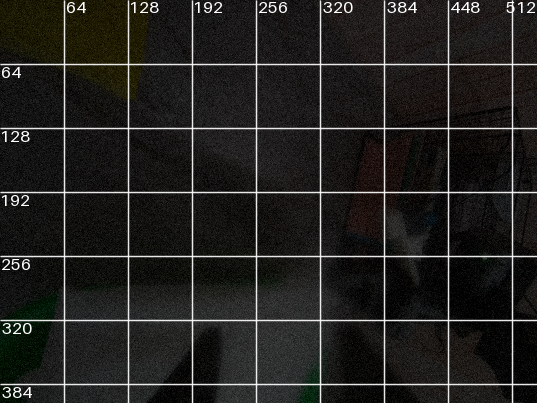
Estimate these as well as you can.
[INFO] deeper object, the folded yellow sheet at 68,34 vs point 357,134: point 357,134
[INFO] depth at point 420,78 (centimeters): 50.3
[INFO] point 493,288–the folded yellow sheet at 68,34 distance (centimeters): 48.2
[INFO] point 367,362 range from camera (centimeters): 6.8
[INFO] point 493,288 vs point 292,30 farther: point 292,30
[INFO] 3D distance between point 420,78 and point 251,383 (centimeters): 63.4
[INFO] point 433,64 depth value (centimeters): 46.2
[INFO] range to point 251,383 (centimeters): 22.6
